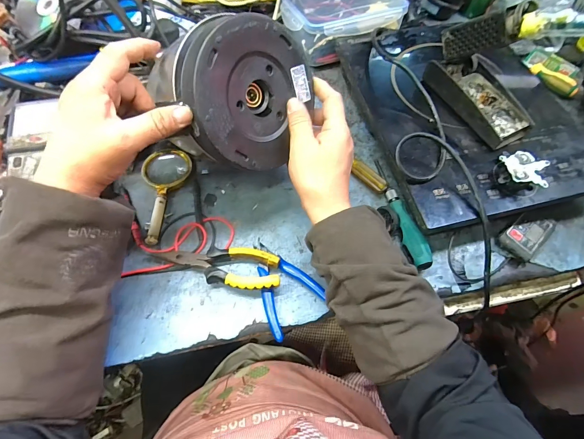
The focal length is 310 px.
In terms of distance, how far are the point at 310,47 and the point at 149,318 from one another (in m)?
0.501

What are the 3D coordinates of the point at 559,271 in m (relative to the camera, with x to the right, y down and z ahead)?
(0.362, 0.070, 0.412)

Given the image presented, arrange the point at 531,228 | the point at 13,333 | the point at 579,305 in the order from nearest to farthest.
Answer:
1. the point at 13,333
2. the point at 531,228
3. the point at 579,305

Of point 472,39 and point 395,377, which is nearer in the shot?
point 395,377

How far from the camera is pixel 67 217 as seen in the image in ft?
0.878

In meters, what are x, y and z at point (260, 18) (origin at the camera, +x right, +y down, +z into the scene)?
(-0.030, -0.196, 0.306)

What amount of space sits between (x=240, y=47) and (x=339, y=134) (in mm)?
129

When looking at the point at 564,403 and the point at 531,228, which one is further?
the point at 564,403

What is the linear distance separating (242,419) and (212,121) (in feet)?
0.988

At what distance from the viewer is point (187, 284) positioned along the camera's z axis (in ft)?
1.302

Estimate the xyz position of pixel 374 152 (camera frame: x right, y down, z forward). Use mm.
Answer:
(131, -107, 495)

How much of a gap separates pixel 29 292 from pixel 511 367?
133.3cm

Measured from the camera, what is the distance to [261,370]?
16.05 inches

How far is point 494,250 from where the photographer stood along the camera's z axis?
424 millimetres

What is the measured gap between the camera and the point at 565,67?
0.562 metres

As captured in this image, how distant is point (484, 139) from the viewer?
42.7 cm

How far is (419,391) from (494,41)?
0.414m

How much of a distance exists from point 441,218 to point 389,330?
6.18 inches

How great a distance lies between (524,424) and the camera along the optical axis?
0.886ft

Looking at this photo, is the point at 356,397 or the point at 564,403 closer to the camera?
the point at 356,397

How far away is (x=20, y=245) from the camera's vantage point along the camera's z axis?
26.0 centimetres

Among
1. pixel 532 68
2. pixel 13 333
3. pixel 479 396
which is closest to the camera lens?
pixel 13 333

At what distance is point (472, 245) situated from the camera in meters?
0.430
